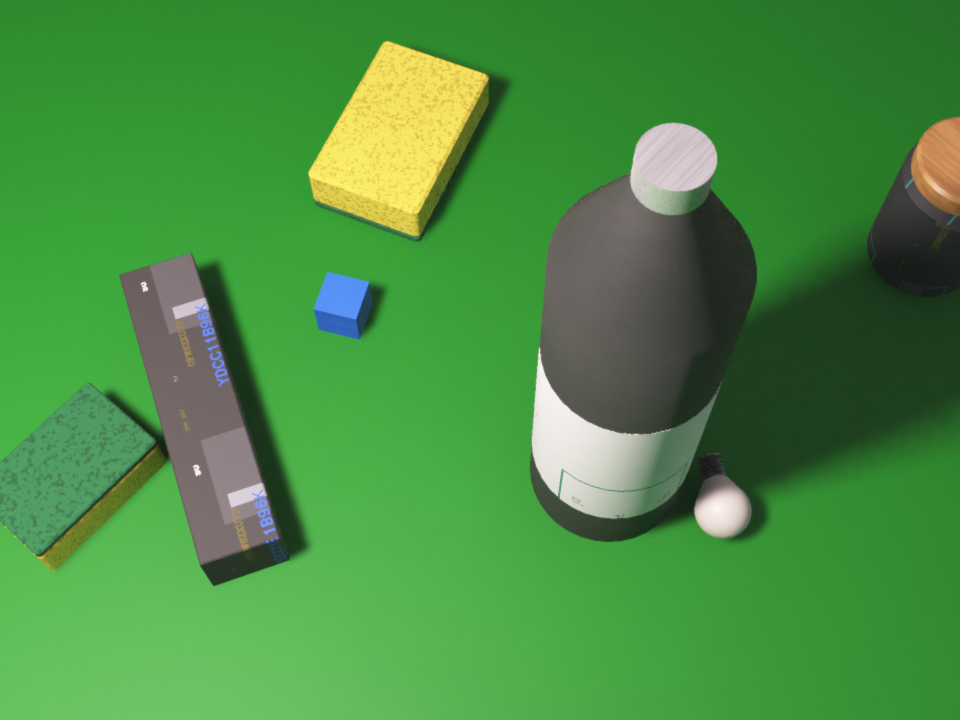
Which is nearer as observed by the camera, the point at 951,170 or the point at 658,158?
the point at 658,158

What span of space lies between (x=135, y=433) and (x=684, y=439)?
0.310 m

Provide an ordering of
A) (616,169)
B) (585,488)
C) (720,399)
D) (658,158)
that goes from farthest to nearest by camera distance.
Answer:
1. (616,169)
2. (720,399)
3. (585,488)
4. (658,158)

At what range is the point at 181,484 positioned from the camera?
712 mm

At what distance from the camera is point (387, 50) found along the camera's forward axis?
848mm

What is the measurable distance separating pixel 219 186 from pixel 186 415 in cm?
18.3

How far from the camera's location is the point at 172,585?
0.729m

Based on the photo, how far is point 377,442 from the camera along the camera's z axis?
2.513ft

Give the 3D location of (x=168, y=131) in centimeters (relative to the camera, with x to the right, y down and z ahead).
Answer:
(-20.5, -15.0, 86.4)

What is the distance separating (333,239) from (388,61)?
12.2 cm

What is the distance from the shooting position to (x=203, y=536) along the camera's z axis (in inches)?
27.54

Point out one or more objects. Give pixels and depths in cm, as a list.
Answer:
- box (203, 421): 72.9 cm
- bottle (636, 337): 52.5 cm

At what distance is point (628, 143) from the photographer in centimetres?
85.8

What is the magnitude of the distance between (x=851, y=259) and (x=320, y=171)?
33.4cm

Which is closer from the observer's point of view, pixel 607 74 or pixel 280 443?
pixel 280 443

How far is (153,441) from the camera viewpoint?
0.733 m

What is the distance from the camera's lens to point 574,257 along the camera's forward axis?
53.0 cm

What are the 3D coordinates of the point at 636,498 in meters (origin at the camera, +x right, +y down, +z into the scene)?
(0.081, 0.071, 0.677)
